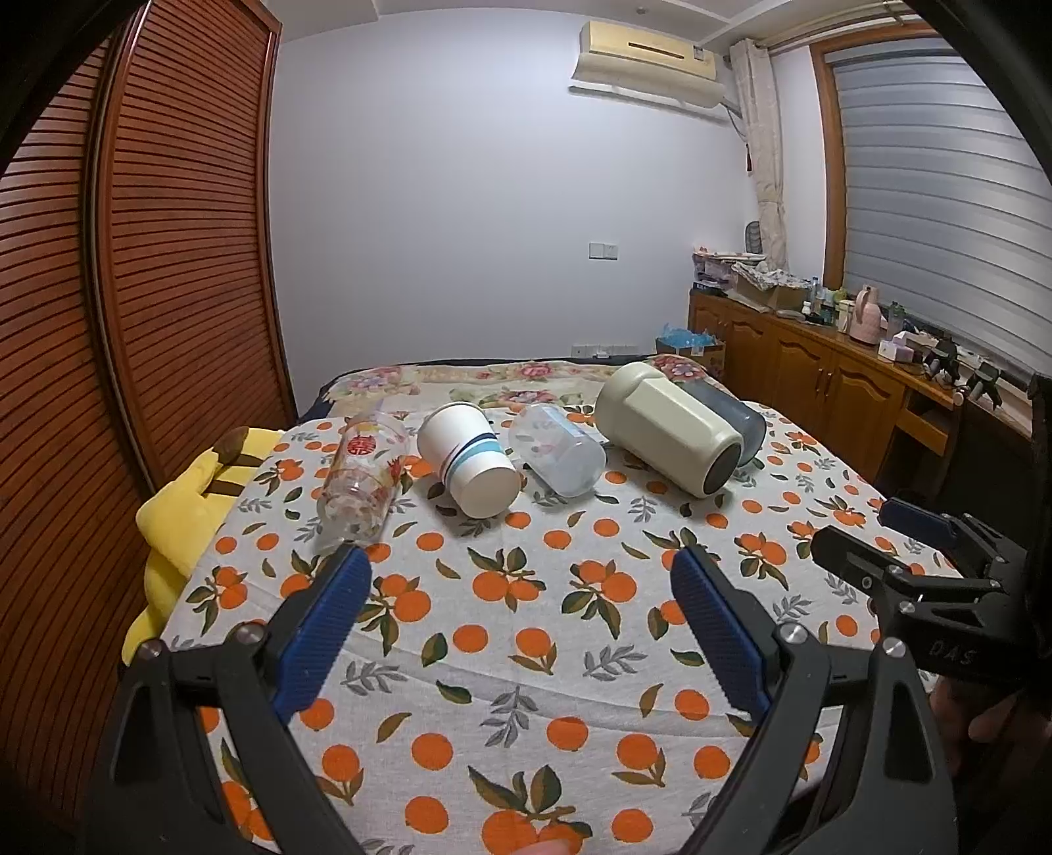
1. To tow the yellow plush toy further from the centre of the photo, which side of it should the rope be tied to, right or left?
left
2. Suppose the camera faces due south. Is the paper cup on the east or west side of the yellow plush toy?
west
